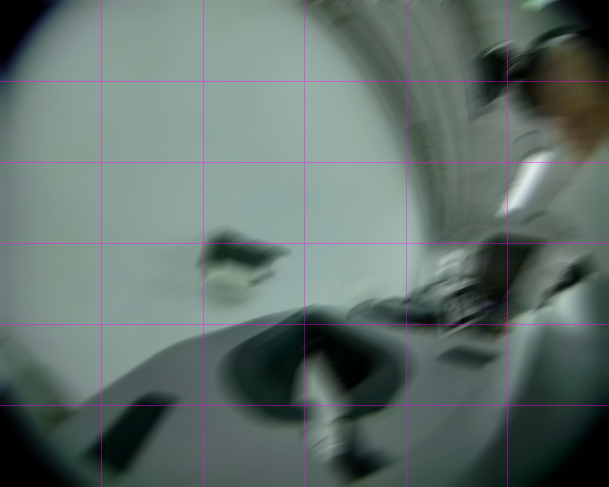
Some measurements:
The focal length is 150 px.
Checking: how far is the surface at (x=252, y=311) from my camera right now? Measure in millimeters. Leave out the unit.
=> 470
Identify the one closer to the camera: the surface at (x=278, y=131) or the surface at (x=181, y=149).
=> surface at (x=181, y=149)
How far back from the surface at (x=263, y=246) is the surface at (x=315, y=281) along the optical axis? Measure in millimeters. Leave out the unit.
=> 174
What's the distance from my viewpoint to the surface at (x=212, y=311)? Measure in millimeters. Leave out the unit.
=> 386
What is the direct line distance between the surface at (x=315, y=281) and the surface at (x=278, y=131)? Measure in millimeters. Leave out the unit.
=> 580
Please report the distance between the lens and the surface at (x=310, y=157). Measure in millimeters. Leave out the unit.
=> 505
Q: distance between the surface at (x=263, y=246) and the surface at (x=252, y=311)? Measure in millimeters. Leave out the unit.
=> 225
